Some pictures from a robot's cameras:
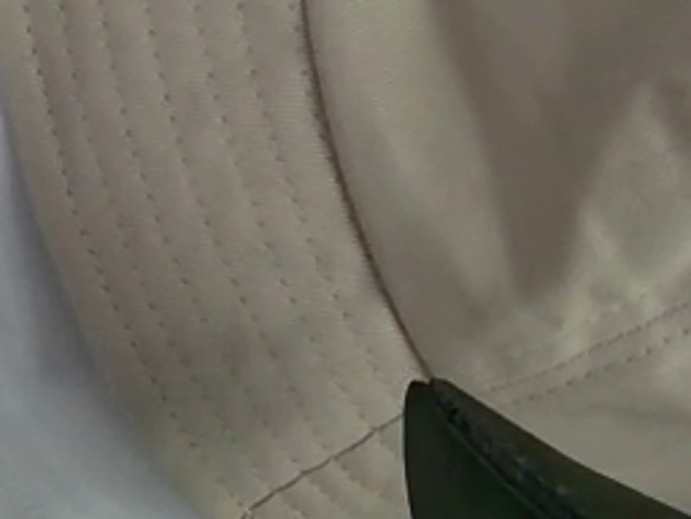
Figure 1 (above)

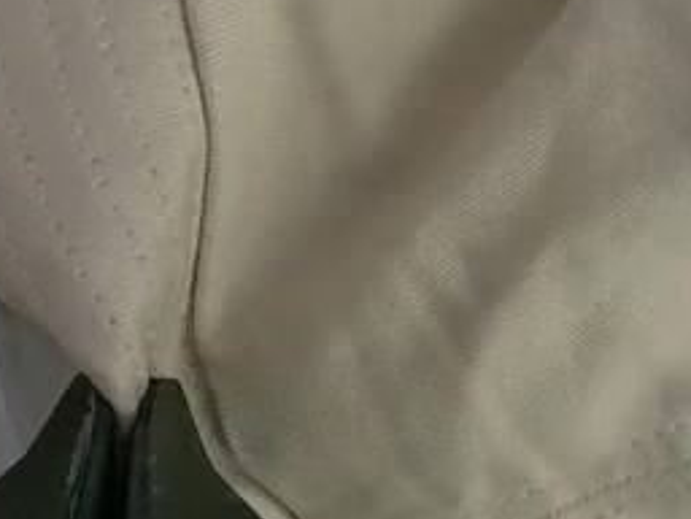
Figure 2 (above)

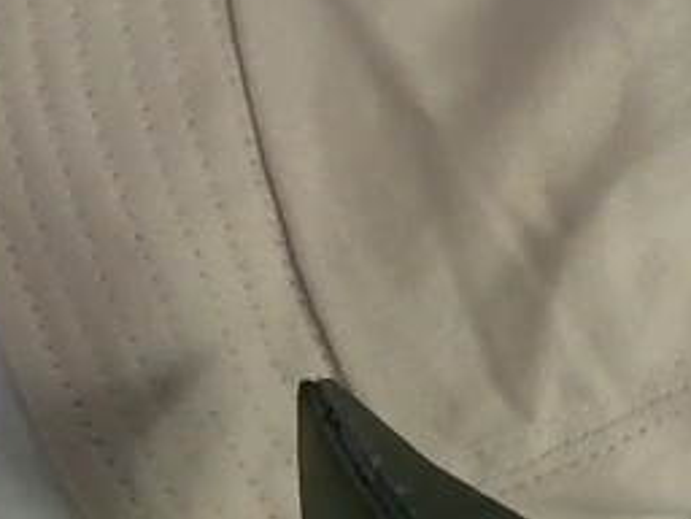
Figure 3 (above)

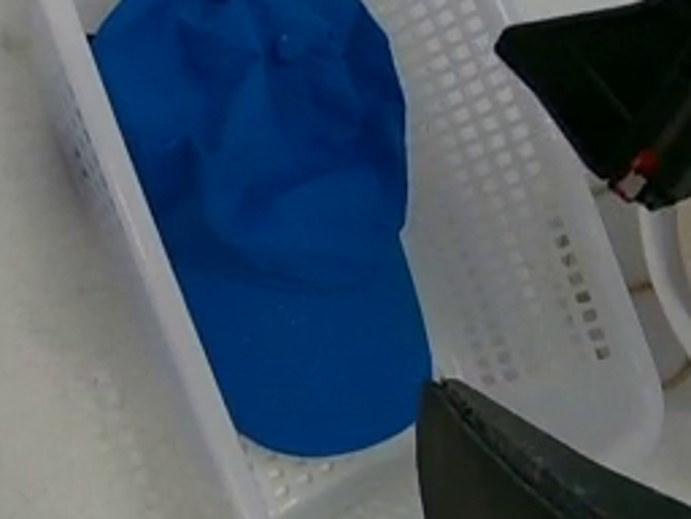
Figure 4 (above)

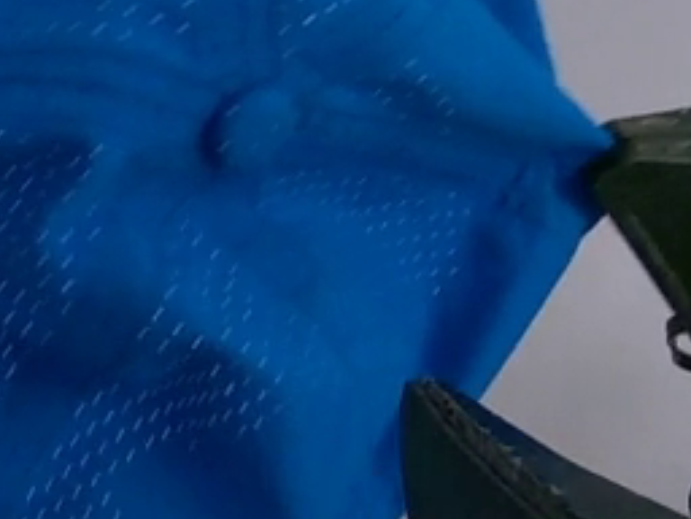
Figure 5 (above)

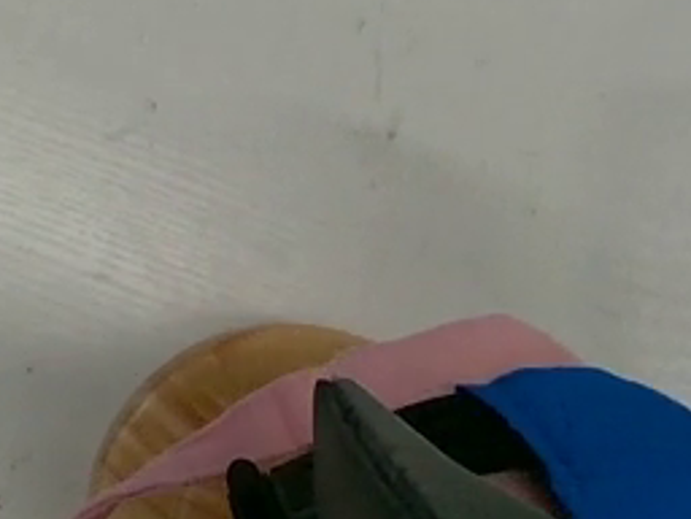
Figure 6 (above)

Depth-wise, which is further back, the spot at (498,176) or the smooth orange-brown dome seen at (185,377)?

spot at (498,176)

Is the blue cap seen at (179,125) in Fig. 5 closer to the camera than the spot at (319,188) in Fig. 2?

no

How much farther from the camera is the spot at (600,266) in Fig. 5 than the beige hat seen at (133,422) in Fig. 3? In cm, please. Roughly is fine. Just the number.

69

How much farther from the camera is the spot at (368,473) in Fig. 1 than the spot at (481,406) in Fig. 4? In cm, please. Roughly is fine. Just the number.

5

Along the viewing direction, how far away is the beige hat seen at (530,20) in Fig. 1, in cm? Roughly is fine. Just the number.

16

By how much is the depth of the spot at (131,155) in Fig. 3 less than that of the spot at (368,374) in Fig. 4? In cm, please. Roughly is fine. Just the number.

40

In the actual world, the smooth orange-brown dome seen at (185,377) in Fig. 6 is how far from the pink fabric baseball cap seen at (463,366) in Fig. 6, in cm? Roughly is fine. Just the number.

18

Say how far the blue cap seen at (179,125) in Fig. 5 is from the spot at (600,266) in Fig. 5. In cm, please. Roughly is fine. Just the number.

69

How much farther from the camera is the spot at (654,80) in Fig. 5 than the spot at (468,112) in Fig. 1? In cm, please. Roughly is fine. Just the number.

63

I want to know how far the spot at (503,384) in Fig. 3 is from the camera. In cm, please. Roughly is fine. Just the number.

16

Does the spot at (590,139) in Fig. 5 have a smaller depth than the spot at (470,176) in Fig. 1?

no

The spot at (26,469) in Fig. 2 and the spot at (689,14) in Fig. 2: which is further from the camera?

spot at (689,14) in Fig. 2

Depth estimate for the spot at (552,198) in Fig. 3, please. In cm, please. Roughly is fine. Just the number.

16

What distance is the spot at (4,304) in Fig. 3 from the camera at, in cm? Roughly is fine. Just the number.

15

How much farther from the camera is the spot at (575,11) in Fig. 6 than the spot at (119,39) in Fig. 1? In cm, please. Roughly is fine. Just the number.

29

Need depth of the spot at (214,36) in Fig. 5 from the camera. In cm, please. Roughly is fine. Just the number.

19

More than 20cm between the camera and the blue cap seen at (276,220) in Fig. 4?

yes

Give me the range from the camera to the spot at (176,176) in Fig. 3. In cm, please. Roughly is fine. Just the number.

16

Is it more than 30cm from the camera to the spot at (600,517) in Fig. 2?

no

